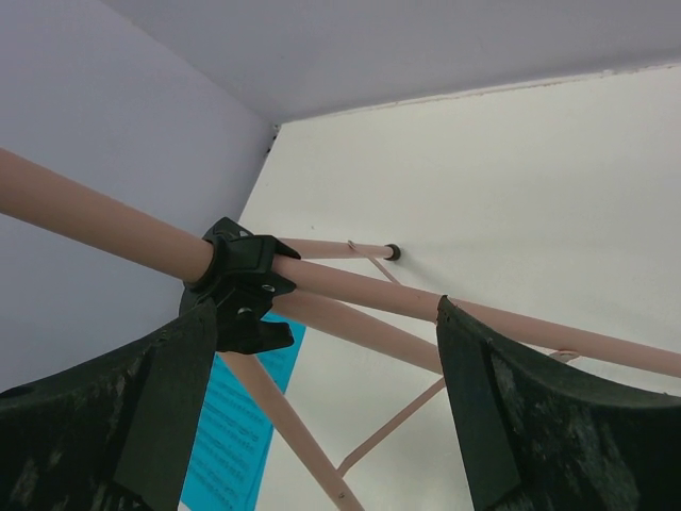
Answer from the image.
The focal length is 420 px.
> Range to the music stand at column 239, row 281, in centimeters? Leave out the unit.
17.2
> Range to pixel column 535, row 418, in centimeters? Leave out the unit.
7.3
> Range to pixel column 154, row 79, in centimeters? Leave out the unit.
71.5
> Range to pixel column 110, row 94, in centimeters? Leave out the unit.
67.5
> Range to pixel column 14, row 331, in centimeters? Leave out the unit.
63.9
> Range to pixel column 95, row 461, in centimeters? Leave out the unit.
7.5
